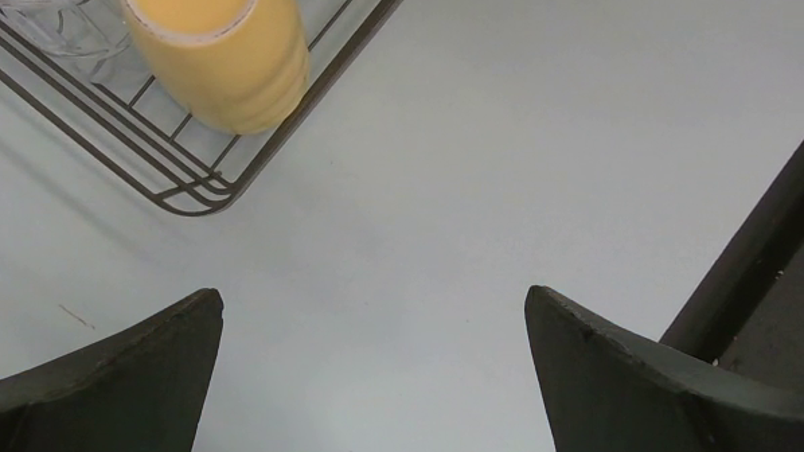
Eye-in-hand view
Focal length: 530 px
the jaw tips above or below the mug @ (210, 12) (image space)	below
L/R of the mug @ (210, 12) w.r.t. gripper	left
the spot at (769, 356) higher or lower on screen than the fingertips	lower
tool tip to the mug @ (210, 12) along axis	0.124 m
